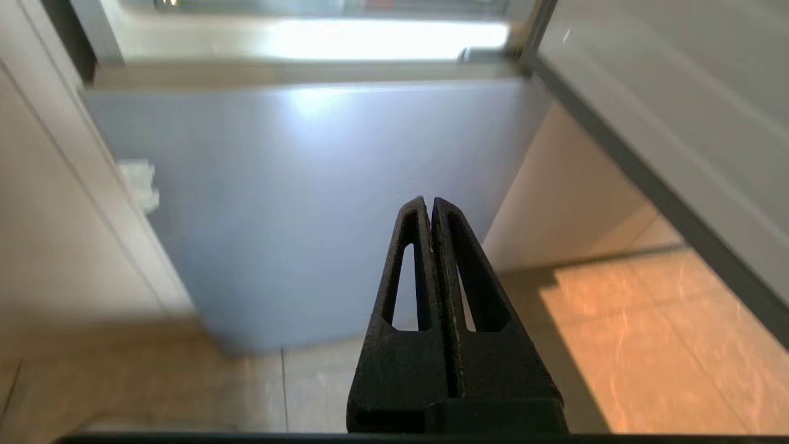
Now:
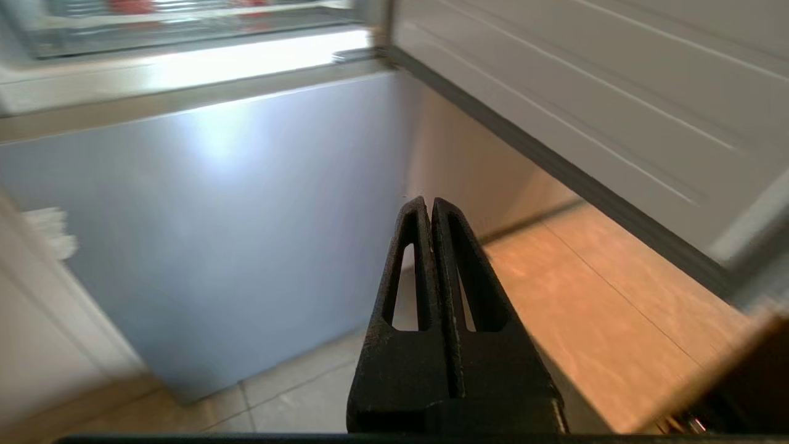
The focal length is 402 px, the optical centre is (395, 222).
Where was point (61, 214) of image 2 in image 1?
[150, 170]
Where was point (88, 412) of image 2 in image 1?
[144, 338]
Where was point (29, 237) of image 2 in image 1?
[121, 180]
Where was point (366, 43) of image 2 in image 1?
[503, 41]
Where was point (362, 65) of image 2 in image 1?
[492, 68]
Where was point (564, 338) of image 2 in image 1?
[622, 393]
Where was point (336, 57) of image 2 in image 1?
[466, 53]
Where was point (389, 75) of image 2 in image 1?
[519, 84]
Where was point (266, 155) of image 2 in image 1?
[364, 147]
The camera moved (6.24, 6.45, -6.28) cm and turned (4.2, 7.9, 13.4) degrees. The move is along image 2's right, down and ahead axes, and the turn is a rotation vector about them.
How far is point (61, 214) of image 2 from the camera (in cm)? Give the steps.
In image 1: (150, 170)
Lens distortion: small
With the camera's turn undone = (150, 170) rotated by (-4.2, -7.9, -13.4) degrees = (65, 267)
Shift in y = 267 − 214 = 53 px
Pixels from centre = 267 − 222 = 45 px
Depth = (focal length × move down − pixels from centre × move ahead) ÷ shift = (402 × 6.45 − 45 × (-6.28)) ÷ 53 = (2592.9 − (-282.6)) ÷ 53 = 2875.5 ÷ 53 = 54.3 cm
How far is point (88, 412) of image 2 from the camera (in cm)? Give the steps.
In image 1: (144, 338)
Lens distortion: small
With the camera's turn undone = (144, 338) rotated by (-4.2, -7.9, -13.4) degrees = (93, 454)
Shift in y = 454 − 412 = 42 px
Pixels from centre = 454 − 222 = 232 px
Depth = (focal length × move down − pixels from centre × move ahead) ÷ shift = (402 × 6.45 − 232 × (-6.28)) ÷ 42 = (2592.9 − (-1456.96)) ÷ 42 = 4049.86 ÷ 42 = 96.4 cm
